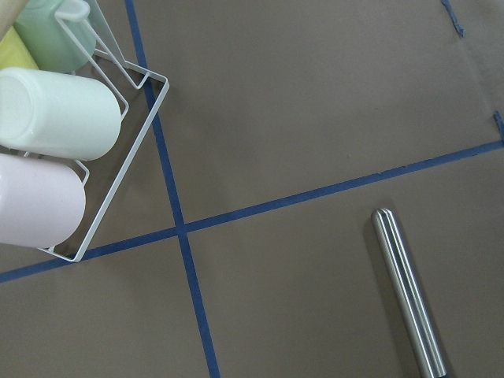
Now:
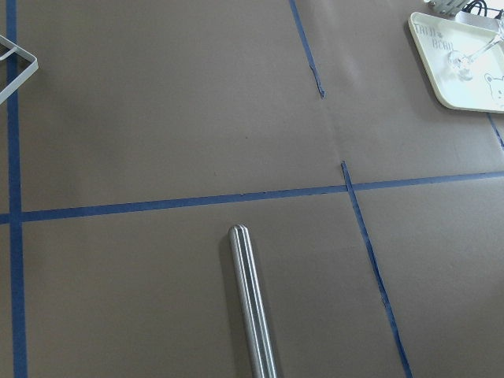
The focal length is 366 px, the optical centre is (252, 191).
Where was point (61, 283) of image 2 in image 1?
[228, 282]
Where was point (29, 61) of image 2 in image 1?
[161, 81]
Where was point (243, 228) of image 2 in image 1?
[387, 212]
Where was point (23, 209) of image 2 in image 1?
[185, 221]
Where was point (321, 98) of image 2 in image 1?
[460, 38]
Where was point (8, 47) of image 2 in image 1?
[142, 73]
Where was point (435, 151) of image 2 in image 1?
out of view
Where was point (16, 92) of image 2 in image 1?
[157, 115]
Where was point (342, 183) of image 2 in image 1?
[498, 138]
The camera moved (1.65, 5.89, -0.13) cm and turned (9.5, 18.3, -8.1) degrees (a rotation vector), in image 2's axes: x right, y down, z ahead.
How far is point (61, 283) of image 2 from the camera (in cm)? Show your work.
Match in image 1: (228, 282)
Lens distortion: small
Corrected for the turn = (228, 282) rotated by (-9.5, -18.3, 8.1) degrees = (79, 347)
Disparity in y = 347 - 283 = 64 px
Pixels from centre = 347 - 191 = 156 px
Depth = (focal length * move down - pixels from centre * move ahead) / disparity = (366 * 5.89 - 156 * (-0.13)) / 64 = (2155.74 - (-20.28)) / 64 = 2176.02 / 64 = 34.0 cm
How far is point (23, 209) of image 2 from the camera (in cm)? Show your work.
Match in image 1: (185, 221)
Lens distortion: small
Corrected for the turn = (185, 221) rotated by (-9.5, -18.3, 8.1) degrees = (39, 271)
Disparity in y = 271 - 209 = 62 px
Pixels from centre = 271 - 191 = 80 px
Depth = (focal length * move down - pixels from centre * move ahead) / disparity = (366 * 5.89 - 80 * (-0.13)) / 62 = (2155.74 - (-10.4)) / 62 = 2166.14 / 62 = 34.9 cm
